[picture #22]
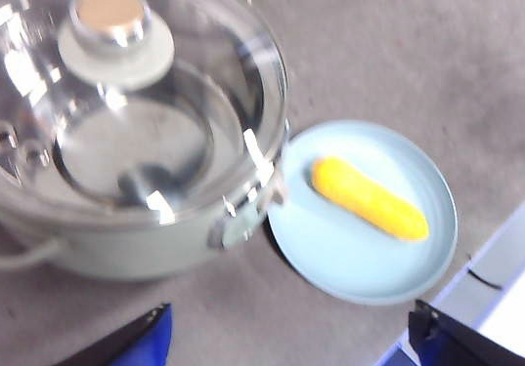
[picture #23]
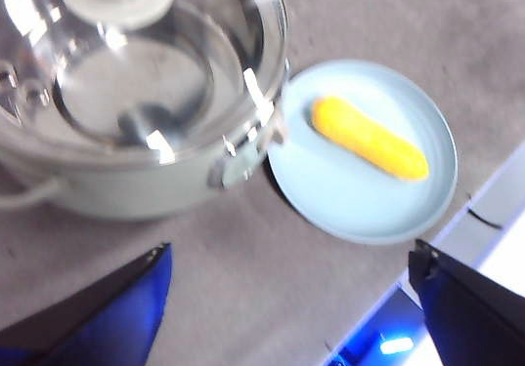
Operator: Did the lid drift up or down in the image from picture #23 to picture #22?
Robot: down
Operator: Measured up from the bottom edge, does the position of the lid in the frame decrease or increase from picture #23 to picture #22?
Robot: decrease
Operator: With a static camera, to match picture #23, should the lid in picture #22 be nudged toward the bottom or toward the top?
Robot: toward the top
